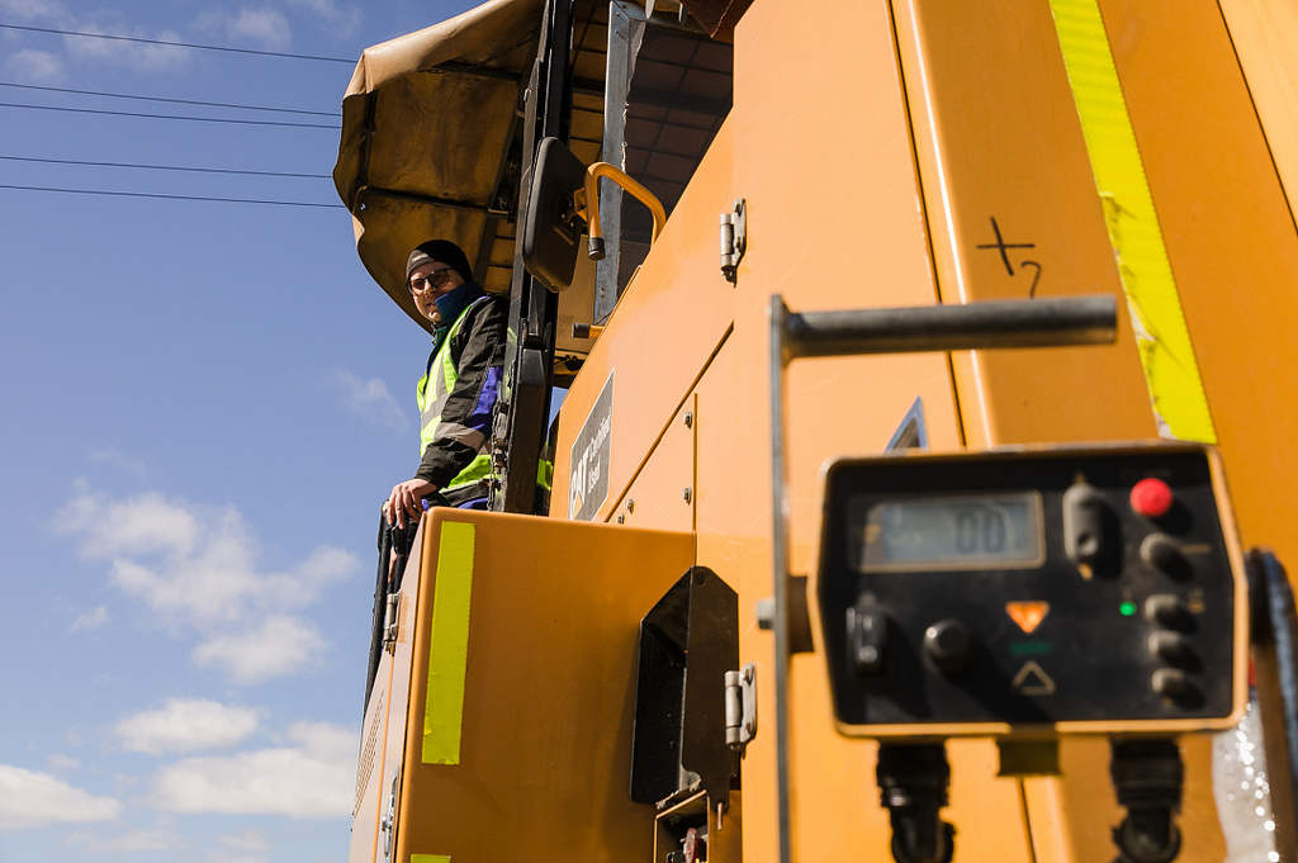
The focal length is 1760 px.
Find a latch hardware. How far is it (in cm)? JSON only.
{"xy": [742, 707], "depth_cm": 186.2}
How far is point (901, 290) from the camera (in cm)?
162.7
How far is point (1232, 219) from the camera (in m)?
1.675
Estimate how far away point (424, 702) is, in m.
2.158
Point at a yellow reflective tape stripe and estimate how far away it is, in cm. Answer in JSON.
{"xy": [449, 644], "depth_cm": 218.8}
